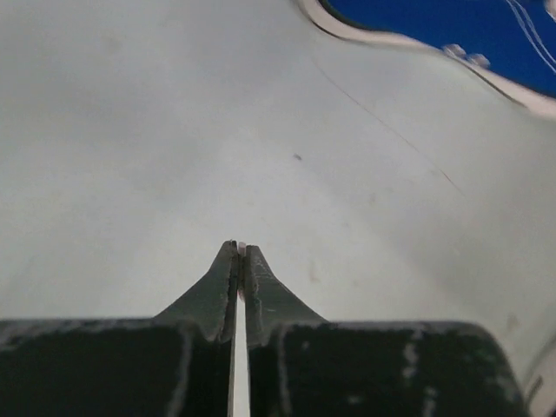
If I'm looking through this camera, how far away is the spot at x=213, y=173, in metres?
0.208 metres
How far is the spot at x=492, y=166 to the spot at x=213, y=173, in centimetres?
19.0 centimetres
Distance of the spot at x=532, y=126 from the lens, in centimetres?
26.9 centimetres
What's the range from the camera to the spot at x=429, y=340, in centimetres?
3.4 centimetres
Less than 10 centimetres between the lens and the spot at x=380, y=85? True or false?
false
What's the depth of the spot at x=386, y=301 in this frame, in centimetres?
25.6 centimetres
